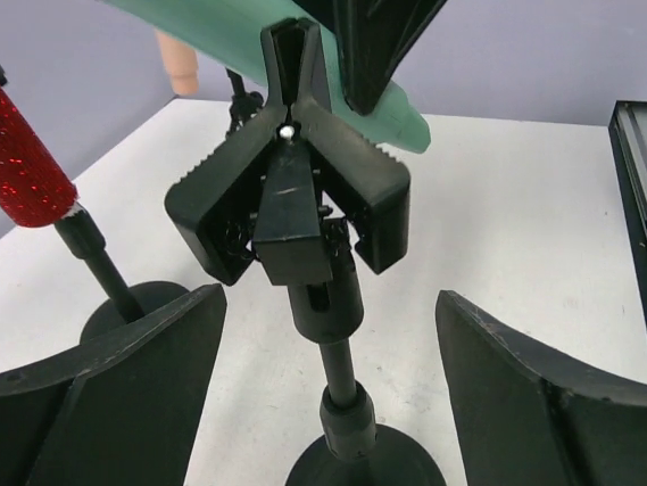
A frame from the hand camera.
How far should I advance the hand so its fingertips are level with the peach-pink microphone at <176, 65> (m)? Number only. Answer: 0.310
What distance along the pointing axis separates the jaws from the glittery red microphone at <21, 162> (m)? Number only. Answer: 0.102
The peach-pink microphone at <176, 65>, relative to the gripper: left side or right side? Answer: left
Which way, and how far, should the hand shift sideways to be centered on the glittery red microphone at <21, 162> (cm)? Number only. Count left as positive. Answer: 17.0
